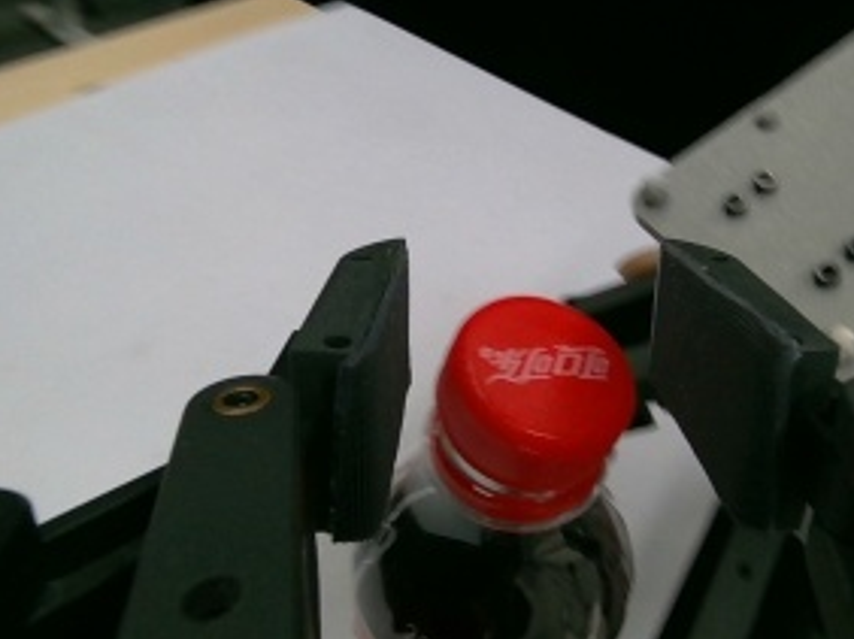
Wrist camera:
- the cap aperture needed: 0.030 metres
- measured depth of the cap: 0.107 metres
